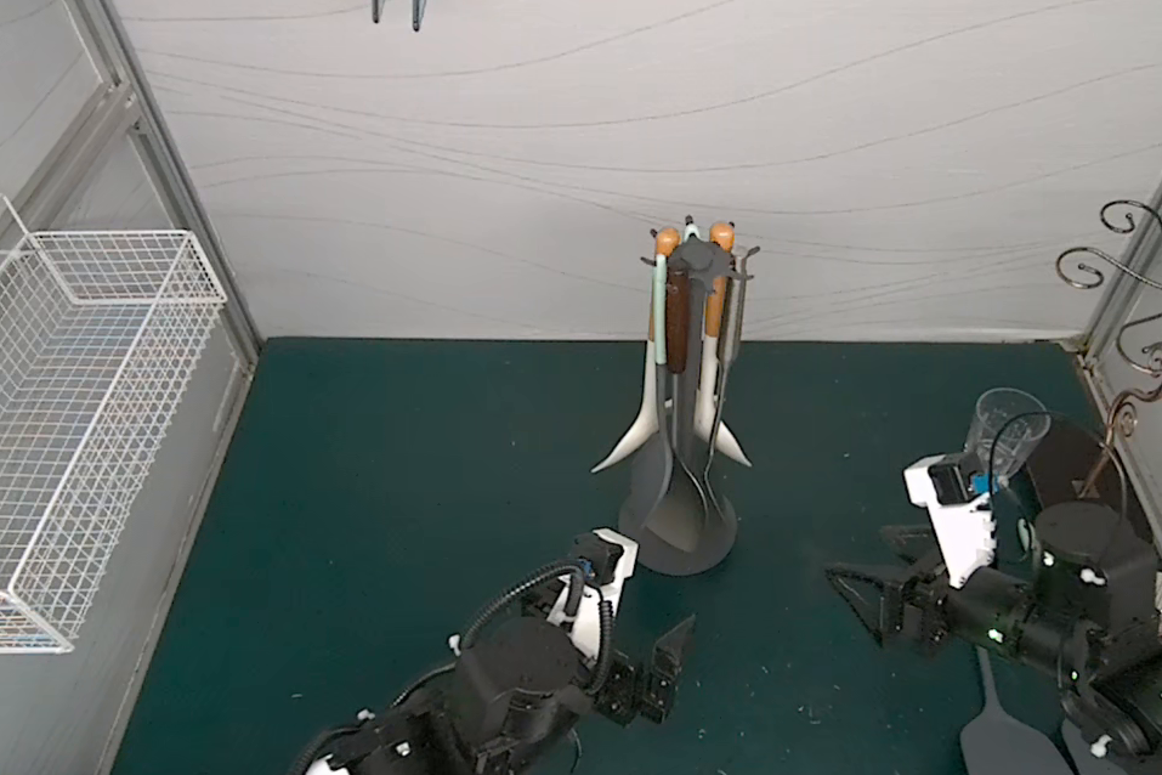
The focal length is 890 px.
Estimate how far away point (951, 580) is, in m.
0.642
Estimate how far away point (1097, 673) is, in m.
0.562
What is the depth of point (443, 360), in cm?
123.4
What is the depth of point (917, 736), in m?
0.891
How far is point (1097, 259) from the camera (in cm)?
86.4
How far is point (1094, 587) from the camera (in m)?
0.540
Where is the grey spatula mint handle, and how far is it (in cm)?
(1002, 753), 85.2 cm
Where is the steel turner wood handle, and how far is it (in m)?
(687, 262), 0.737 m
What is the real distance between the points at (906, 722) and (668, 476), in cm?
34.5
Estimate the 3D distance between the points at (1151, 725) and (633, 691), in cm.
33.1
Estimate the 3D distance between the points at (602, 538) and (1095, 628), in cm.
32.7
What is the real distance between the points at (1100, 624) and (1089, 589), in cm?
2.7
